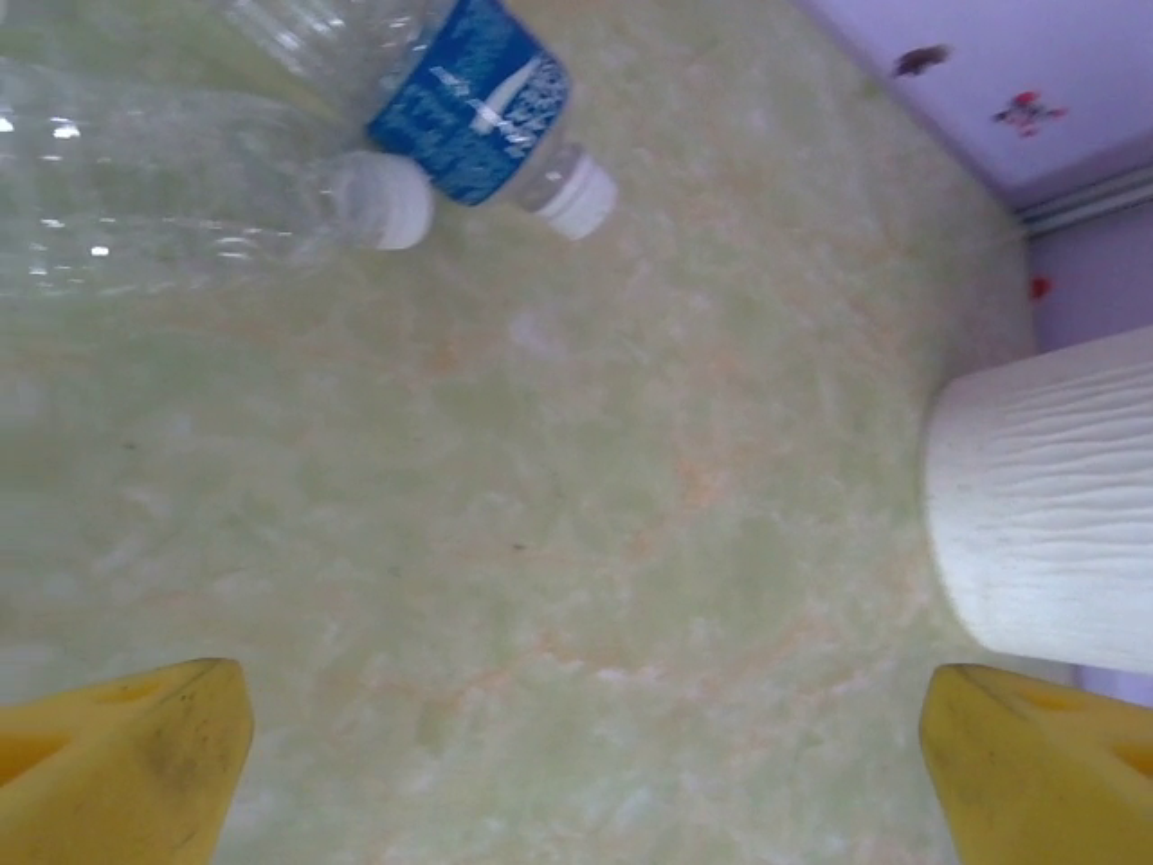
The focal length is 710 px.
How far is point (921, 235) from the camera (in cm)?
57.7
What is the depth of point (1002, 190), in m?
0.741
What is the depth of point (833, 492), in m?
0.431
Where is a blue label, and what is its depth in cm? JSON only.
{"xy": [471, 116], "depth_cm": 23.0}
